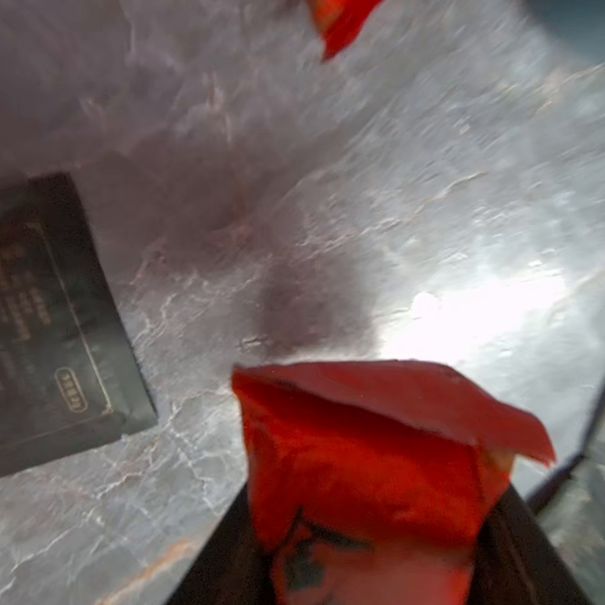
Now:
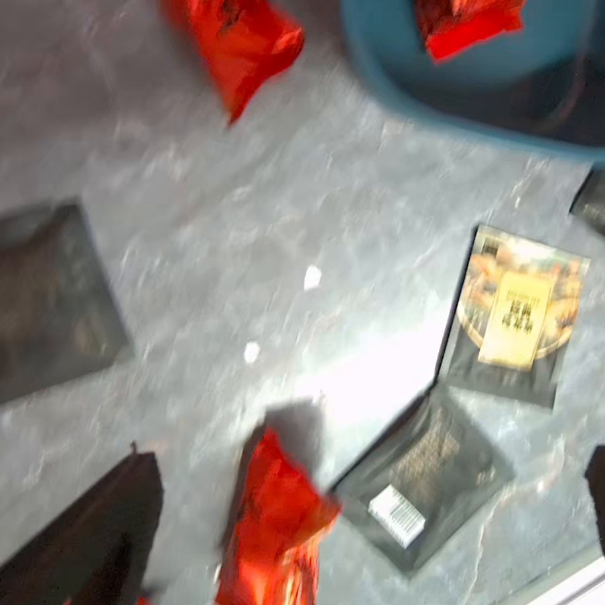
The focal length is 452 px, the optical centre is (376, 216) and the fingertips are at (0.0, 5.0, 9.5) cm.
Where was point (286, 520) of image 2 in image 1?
out of view
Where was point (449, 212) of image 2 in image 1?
out of view
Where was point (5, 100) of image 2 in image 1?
out of view
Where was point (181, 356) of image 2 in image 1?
[225, 420]
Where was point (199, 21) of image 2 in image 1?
out of view
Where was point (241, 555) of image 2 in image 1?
out of view
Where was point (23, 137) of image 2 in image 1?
out of view
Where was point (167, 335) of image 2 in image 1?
[205, 389]
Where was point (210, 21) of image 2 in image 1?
out of view
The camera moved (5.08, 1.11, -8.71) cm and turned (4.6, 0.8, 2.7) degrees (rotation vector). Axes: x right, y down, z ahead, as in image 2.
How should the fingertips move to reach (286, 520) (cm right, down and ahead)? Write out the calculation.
Same point in image 1: out of view, so can't triangulate
Depth by eye ≈ 21.2 cm
Right of the camera ≈ -4.2 cm
Down from the camera ≈ 13.3 cm
From the fingertips = (right, down, depth) - fingertips = (-4.2, 13.3, 21.2) - (0.0, 5.0, 9.5) = (-4.2, 8.3, 11.7) cm
Between the fingers? no
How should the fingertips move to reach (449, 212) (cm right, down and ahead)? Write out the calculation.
Same point in image 1: out of view, so can't triangulate
Depth by eye ≈ 25.7 cm
Right of the camera = (x - centre x) · depth / focal length = (449 - 376) · 25.7 / 452 = 4.2 cm
Down from the camera = (y - centre y) · depth / focal length = (212 - 216) · 25.7 / 452 = -0.2 cm
From the fingertips = (right, down, depth) - fingertips = (4.2, -0.2, 25.7) - (0.0, 5.0, 9.5) = (4.2, -5.2, 16.2) cm
Between the fingers? no
